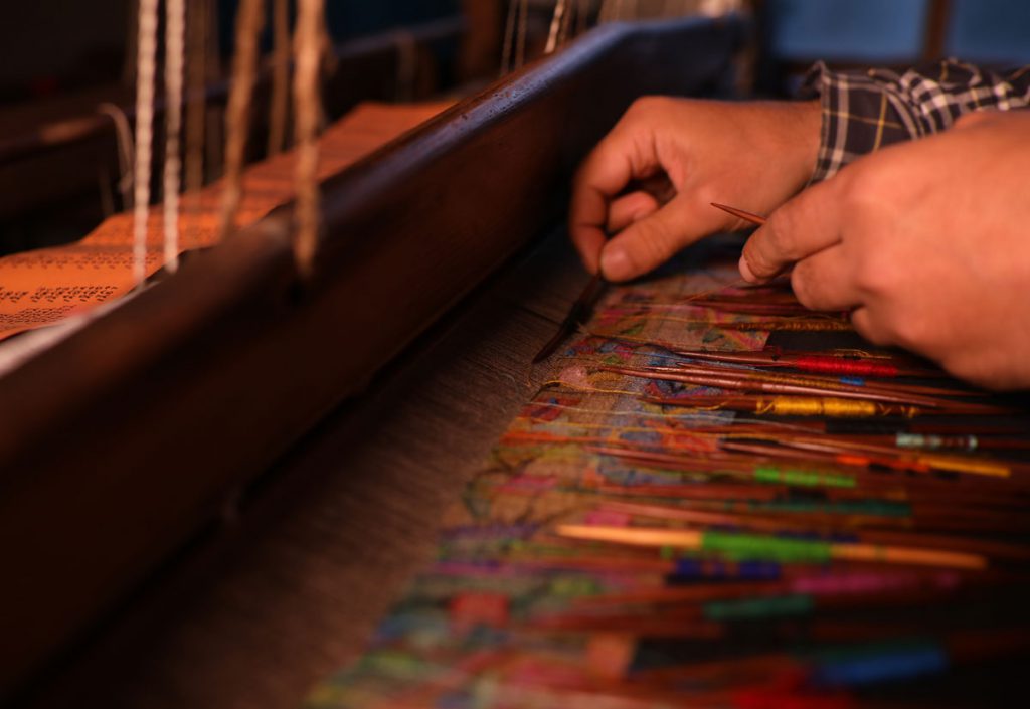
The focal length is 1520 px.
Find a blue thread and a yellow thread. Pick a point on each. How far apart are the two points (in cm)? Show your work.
Blue thread: pixel (881, 667), depth: about 47.1 cm
Yellow thread: pixel (816, 407), depth: about 60.3 cm
Offset across the image: about 7.6 cm
Depth offset = 60.3 - 47.1 = 13.2 cm
Total distance = sqrt(offset across the image^2 + depth offset^2) = sqrt(7.6^2 + 13.2^2) = 15.2 cm
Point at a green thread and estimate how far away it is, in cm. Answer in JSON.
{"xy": [765, 548], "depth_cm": 51.5}
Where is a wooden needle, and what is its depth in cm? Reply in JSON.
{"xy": [573, 317], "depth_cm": 69.2}
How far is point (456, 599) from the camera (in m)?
0.49
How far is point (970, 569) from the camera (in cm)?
50.8
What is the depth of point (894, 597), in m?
0.50
